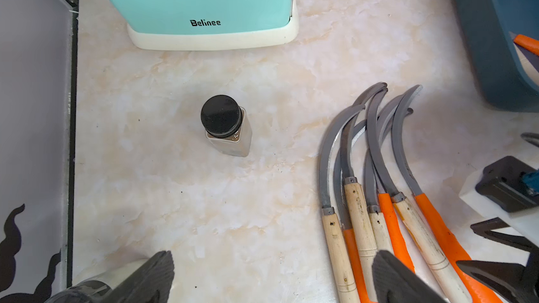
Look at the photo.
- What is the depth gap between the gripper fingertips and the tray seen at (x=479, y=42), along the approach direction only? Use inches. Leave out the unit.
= 11.6
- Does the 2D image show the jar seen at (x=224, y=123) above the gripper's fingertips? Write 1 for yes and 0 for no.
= 1
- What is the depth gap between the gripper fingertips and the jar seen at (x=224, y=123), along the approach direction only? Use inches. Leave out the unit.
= 5.7
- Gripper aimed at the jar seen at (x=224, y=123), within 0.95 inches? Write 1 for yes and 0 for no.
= 0
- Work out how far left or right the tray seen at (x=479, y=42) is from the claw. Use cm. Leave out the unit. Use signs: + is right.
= 32.1
